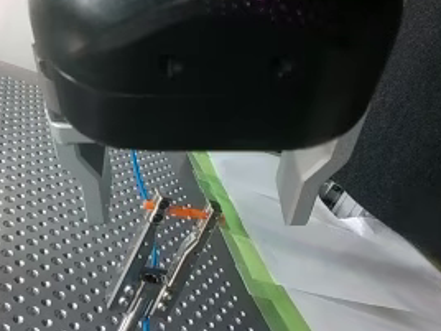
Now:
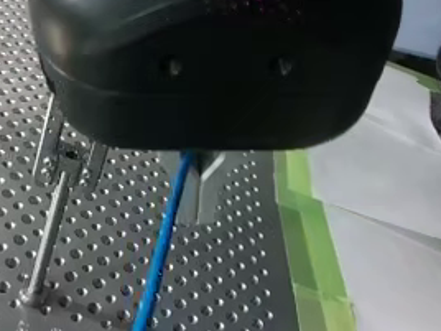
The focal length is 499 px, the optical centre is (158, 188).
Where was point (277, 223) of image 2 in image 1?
[258, 314]
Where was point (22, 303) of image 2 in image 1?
out of view
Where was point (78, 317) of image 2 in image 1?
out of view
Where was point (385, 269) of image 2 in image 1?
out of view
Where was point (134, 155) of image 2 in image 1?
[110, 265]
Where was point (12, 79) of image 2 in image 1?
out of view
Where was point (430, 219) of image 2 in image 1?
[365, 290]
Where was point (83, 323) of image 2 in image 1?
out of view
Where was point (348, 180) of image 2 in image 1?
[292, 263]
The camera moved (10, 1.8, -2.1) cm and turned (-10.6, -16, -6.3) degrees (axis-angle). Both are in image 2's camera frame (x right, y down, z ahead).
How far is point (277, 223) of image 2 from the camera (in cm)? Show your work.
Same point in image 1: (258, 314)
Lens distortion: small
Without the rotation = (258, 314) rotated by (10.6, 16, 6.3) degrees = (399, 245)
Parallax in x = 399 - 277 = 122 px
Pixels from centre = 399 - 158 = 241 px
Depth = (focal length * move right - pixels from centre * move ahead) / parallax = (499 * 10 - 241 * (-2.1)) / 122 = (4990 - (-506.1)) / 122 = 5496.1 / 122 = 45.1 cm
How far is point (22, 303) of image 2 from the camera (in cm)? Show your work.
Same point in image 1: out of view, so can't triangulate
Depth by eye: about 31.6 cm
